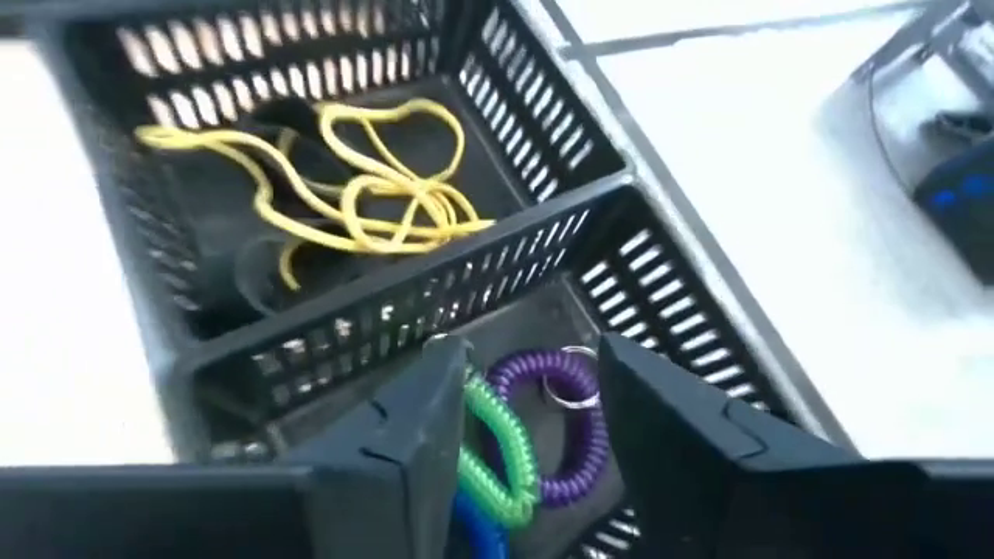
**Question:** Would you say the claw sits to the left of the black basket at (132, 72)?
**Answer:** no

**Question:** Which direction, right or left, gets the black basket at (132, 72) over to the green coil at (505, 503)?
**Answer:** right

**Question:** Which way along the image's horizontal axis does the black basket at (132, 72) need to go to meet the purple coil at (525, 365)? Reply with left or right.
**Answer:** right

**Question:** Up or down in the image: which way must the green coil at (505, 503) move to reach the purple coil at (525, 365)?
**Answer:** up

**Question:** Which vertical direction in the frame gets the black basket at (132, 72) over to the green coil at (505, 503)?
**Answer:** down

